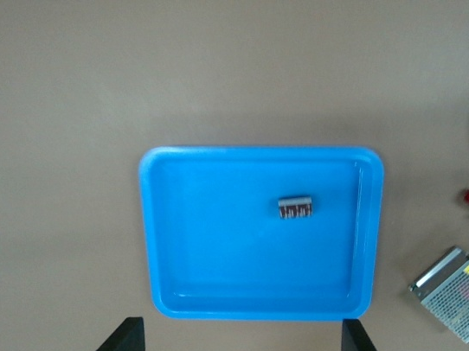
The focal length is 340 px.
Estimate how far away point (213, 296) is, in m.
0.54
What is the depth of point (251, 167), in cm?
48.5
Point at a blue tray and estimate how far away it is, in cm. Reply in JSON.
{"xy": [228, 259], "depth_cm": 52.4}
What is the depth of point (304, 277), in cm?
53.1
